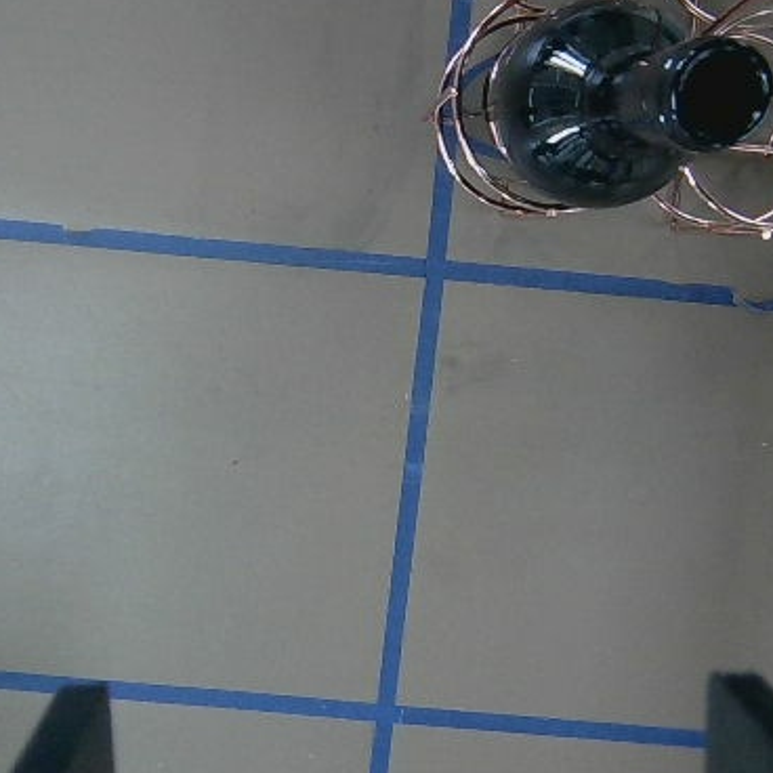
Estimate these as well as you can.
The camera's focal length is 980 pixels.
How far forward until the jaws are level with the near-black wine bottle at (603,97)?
14.8 cm

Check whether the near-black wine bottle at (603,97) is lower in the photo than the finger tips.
No

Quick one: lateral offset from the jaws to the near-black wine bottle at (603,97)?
Right: 7.0 cm

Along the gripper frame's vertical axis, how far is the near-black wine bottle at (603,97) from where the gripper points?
Up: 11.5 cm

